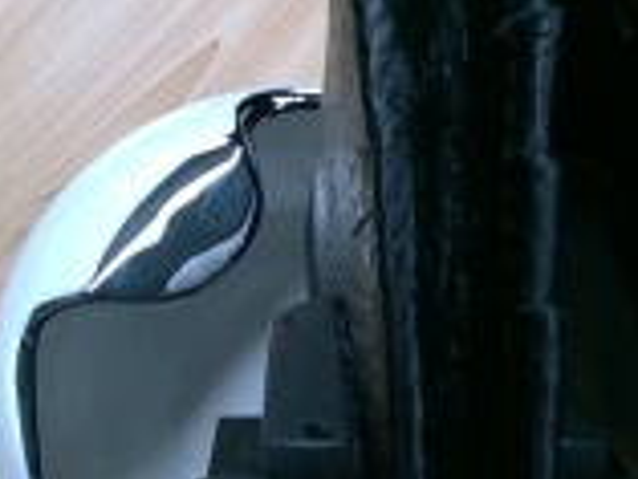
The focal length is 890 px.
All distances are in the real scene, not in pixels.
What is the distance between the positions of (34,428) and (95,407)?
37 mm

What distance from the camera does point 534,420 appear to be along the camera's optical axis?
0.070m

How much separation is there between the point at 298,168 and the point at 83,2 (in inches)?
6.68

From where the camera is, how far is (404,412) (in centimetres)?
7.3

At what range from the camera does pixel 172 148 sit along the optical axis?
181 mm

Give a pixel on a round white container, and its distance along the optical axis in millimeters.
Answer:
[54, 290], 168 millimeters

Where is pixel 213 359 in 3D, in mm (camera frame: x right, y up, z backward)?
(-32, -36, -260)

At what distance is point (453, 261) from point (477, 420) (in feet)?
0.045

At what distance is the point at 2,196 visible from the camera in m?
0.300

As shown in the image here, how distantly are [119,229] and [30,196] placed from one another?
145 millimetres

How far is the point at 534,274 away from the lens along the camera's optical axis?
0.230ft

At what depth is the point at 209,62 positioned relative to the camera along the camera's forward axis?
32.3 centimetres

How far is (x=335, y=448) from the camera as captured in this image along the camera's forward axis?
8.0cm

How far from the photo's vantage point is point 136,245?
6.57 inches

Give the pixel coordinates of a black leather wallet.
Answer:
(501, 217)

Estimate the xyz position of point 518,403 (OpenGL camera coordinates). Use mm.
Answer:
(16, -13, -71)
